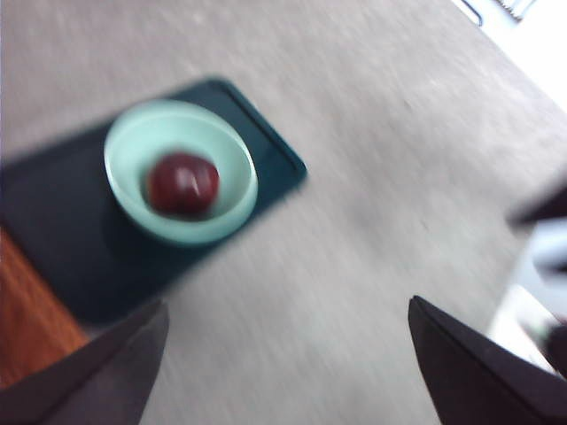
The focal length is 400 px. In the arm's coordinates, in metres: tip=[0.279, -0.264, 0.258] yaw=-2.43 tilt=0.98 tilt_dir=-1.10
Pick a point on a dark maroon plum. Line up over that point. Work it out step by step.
Dark maroon plum: pixel (182, 183)
Spot straight below the gripper: (189, 413)
Offset right in the picture ≈ -0.037 m
Offset up in the picture ≈ 0.169 m
Picture right, in the arm's axes = (cos(yaw), sin(yaw)) = (cos(-2.43), sin(-2.43)) = (-0.757, -0.653)
Picture up, in the arm's axes = (-sin(yaw), cos(yaw)) = (0.653, -0.757)
Move = offset right * picture right + offset up * picture up = -0.037 * (-0.757, -0.653) + 0.169 * (0.653, -0.757) = (0.138, -0.104) m
Goal = tip + move = (0.279, -0.264) + (0.138, -0.104) = (0.417, -0.368) m
Length of the move = sqrt(0.138^2 + (-0.104)^2) = 0.173 m
Lined up already (within 0.02 m)? 0.173 >= 0.02, so no
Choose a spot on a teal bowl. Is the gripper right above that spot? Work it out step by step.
Teal bowl: pixel (156, 128)
Spot straight below the gripper: (189, 413)
Offset right in the picture ≈ -0.066 m
Offset up in the picture ≈ 0.225 m
Picture right, in the arm's axes = (cos(yaw), sin(yaw)) = (cos(-2.43), sin(-2.43)) = (-0.757, -0.653)
Picture up, in the arm's axes = (-sin(yaw), cos(yaw)) = (0.653, -0.757)
Move = offset right * picture right + offset up * picture up = -0.066 * (-0.757, -0.653) + 0.225 * (0.653, -0.757) = (0.197, -0.127) m
Goal = tip + move = (0.279, -0.264) + (0.197, -0.127) = (0.476, -0.391) m
Length of the move = sqrt(0.197^2 + (-0.127)^2) = 0.234 m
Lined up (within 0.02 m)? 0.234 >= 0.02, so no
